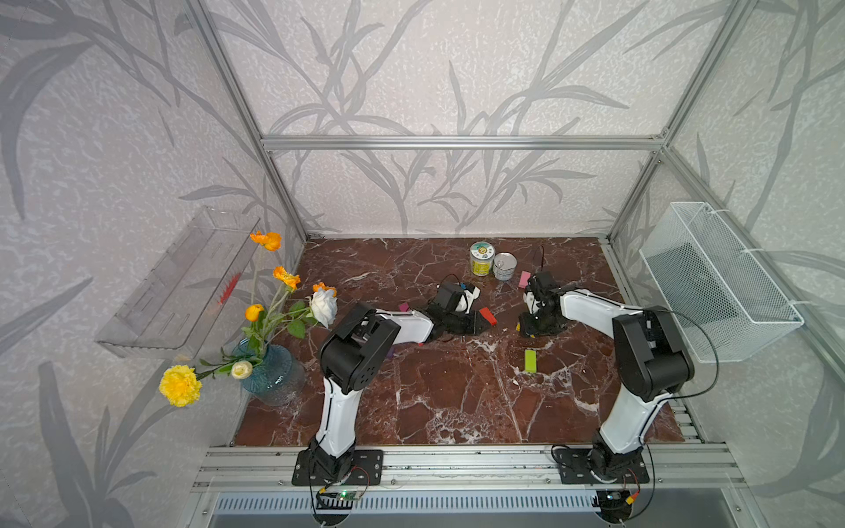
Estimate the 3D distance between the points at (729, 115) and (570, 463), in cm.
90.6
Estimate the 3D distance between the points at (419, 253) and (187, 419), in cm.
77.2
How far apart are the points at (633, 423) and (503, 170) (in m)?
0.78
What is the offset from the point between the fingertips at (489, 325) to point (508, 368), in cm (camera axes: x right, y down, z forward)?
4.8, 11.4, -3.9
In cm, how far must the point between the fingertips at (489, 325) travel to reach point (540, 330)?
15.0
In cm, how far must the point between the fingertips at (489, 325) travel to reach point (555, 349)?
20.4
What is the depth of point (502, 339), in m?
0.97
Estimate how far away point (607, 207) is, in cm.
118.2
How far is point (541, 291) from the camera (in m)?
0.80
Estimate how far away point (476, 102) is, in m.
0.90
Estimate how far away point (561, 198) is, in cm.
115.6
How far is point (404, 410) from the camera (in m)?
0.84
